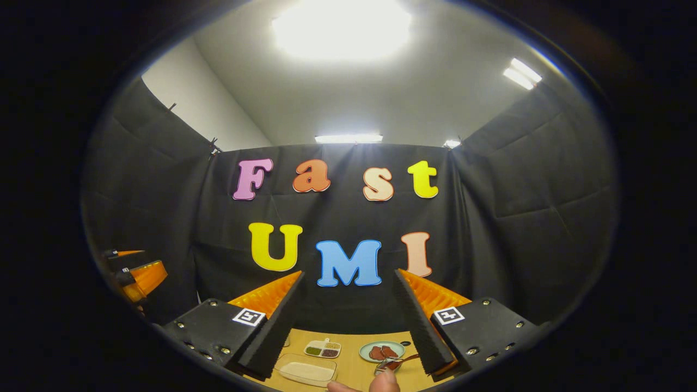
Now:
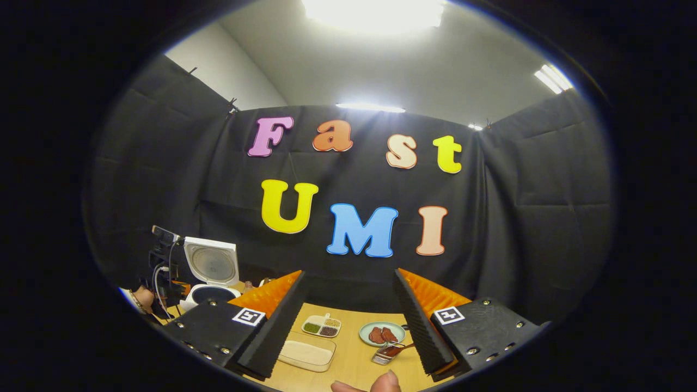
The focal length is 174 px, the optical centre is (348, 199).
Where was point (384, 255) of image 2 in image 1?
[373, 283]
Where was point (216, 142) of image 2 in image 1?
[203, 184]
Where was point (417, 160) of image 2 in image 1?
[394, 190]
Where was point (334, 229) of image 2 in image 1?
[322, 264]
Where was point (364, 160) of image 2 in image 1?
[342, 198]
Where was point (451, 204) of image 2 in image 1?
[432, 228]
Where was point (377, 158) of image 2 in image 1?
[355, 194]
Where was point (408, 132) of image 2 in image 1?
[383, 164]
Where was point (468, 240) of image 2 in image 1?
[455, 258]
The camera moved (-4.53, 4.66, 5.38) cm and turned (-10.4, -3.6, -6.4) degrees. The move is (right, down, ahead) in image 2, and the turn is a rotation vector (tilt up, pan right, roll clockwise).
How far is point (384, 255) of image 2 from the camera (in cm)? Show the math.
Same point in image 1: (373, 283)
Lens distortion: too large to triangulate
Depth ≈ 83.8 cm
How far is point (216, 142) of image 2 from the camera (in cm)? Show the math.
Same point in image 1: (203, 184)
Lens distortion: too large to triangulate
Depth ≈ 89.4 cm
